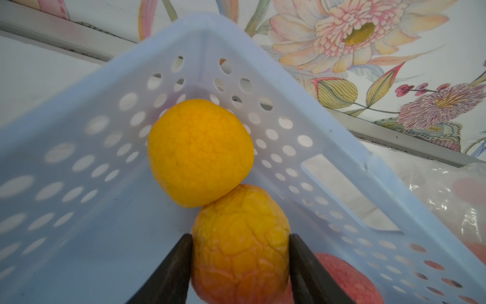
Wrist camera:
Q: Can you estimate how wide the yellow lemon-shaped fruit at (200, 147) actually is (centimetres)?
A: 5.3 cm
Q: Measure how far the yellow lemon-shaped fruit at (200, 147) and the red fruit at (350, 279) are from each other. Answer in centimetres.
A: 11.4 cm
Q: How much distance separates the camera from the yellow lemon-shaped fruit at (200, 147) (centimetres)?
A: 8.3 cm
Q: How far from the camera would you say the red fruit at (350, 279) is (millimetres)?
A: 101 mm
